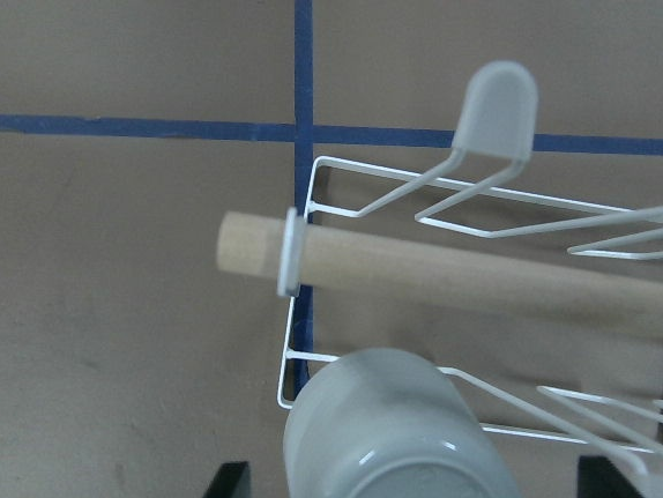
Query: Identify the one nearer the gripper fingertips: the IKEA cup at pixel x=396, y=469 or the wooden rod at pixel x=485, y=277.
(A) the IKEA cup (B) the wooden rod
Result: (A)
